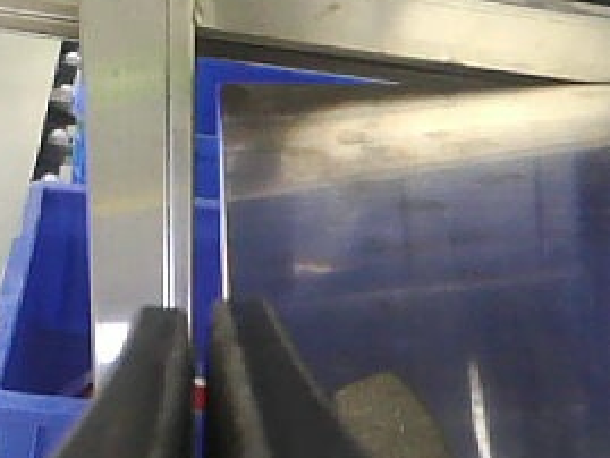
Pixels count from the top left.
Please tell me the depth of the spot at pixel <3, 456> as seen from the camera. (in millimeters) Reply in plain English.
The spot at pixel <3, 456> is at a depth of 830 millimeters.
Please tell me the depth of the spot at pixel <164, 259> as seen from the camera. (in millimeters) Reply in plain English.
The spot at pixel <164, 259> is at a depth of 677 millimeters.
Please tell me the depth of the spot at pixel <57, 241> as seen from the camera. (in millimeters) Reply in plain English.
The spot at pixel <57, 241> is at a depth of 1086 millimeters.
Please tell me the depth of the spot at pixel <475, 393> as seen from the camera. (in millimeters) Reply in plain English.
The spot at pixel <475, 393> is at a depth of 391 millimeters.
